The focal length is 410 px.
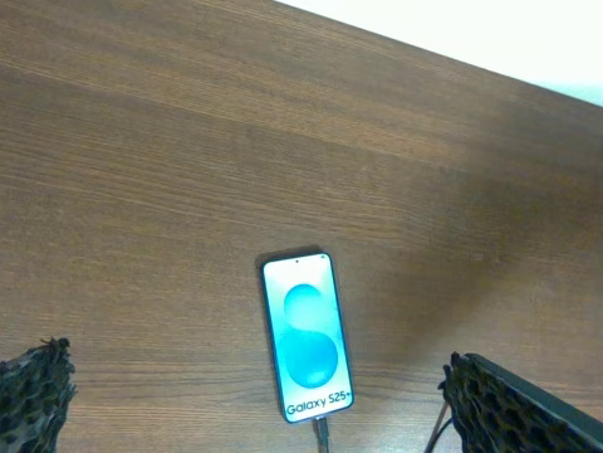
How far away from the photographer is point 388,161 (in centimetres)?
48.0

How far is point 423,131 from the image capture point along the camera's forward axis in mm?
504

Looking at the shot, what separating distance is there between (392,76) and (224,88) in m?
0.209

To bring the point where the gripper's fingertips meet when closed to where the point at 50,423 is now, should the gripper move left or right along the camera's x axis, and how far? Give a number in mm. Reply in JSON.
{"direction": "left", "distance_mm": 49}

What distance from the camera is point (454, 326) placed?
0.485m

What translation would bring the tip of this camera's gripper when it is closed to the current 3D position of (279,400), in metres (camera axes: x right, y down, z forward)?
(-0.013, 0.136, 0.301)

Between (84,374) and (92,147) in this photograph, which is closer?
(84,374)

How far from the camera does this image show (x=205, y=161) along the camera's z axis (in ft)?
1.303

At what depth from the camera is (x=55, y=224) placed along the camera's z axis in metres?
0.339

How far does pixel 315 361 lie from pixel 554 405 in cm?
34.5

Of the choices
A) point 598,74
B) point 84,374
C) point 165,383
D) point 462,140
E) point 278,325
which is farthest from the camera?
point 598,74

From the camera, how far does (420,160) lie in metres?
0.497

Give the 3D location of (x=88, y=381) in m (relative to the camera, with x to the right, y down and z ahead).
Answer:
(-0.183, 0.133, 0.334)

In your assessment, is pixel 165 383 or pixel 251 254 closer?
pixel 165 383

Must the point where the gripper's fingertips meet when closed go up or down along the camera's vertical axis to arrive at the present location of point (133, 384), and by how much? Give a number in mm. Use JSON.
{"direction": "down", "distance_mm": 105}

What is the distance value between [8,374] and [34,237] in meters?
0.314

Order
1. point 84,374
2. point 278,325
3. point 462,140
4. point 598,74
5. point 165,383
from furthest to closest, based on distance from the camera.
point 598,74 > point 462,140 > point 278,325 > point 165,383 > point 84,374

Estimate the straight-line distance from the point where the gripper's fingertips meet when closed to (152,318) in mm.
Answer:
299

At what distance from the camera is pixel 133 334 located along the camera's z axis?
0.353 metres

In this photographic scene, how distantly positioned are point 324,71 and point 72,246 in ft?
1.051

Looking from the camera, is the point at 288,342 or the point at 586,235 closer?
the point at 288,342

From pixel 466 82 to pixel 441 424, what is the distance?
41.5cm

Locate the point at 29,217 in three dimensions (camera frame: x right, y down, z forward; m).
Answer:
(-0.235, -0.008, 0.332)

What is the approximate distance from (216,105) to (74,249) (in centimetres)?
19.4

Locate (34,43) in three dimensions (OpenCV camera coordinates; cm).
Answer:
(-24.3, -16.7, 35.0)

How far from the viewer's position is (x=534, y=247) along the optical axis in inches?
21.60

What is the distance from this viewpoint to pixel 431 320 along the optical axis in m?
0.475
